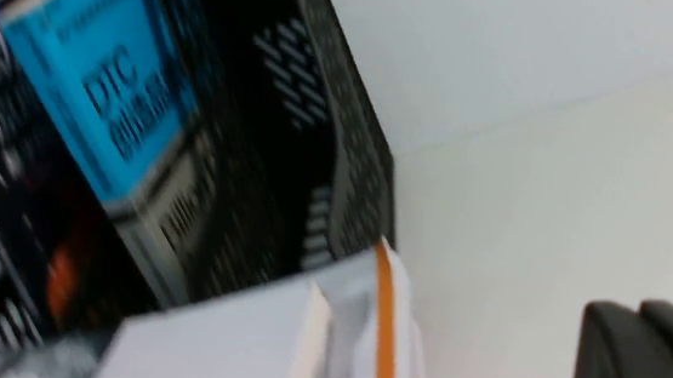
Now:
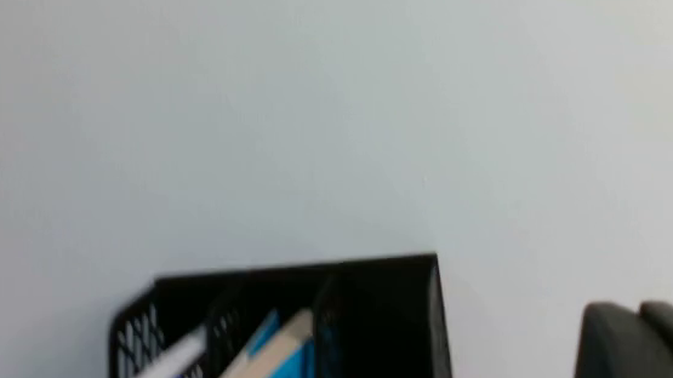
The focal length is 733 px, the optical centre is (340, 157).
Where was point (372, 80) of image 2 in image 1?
out of view
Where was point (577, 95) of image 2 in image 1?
out of view
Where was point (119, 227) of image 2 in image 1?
out of view
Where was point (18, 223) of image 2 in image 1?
out of view
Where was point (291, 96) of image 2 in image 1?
out of view
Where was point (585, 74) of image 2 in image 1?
out of view
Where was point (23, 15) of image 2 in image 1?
out of view
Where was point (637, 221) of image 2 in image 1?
out of view
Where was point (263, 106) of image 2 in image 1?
out of view
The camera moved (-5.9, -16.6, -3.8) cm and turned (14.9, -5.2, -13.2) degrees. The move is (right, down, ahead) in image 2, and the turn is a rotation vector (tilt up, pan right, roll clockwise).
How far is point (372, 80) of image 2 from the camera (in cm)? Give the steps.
Match in image 1: out of view, so can't triangulate
Depth by eye ≈ 60.4 cm
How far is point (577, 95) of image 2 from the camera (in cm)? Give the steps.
Match in image 1: out of view, so can't triangulate
Depth by eye ≈ 59.0 cm
